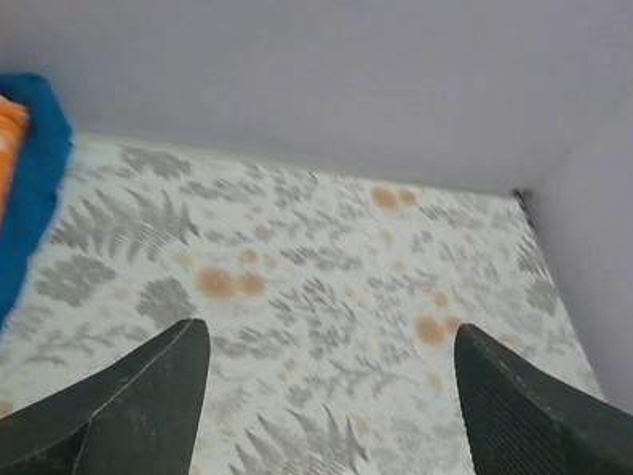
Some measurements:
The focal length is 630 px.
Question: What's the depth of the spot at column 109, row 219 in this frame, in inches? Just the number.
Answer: 26.1

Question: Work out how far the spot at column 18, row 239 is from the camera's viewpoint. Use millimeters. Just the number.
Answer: 583

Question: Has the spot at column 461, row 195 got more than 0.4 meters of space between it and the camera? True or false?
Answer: true

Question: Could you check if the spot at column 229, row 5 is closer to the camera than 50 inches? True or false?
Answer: true

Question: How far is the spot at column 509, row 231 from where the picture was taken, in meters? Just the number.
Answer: 0.926

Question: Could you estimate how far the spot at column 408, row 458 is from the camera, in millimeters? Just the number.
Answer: 635

